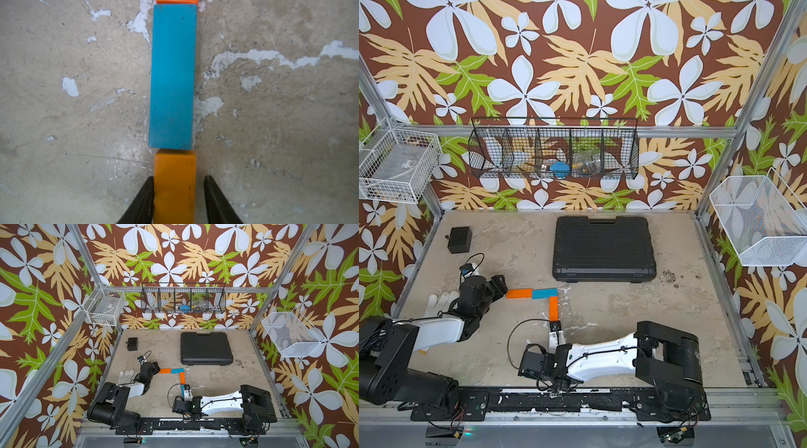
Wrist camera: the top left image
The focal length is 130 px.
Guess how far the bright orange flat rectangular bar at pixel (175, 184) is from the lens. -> The distance from the camera to the bright orange flat rectangular bar at pixel (175, 184) is 8.4 cm.
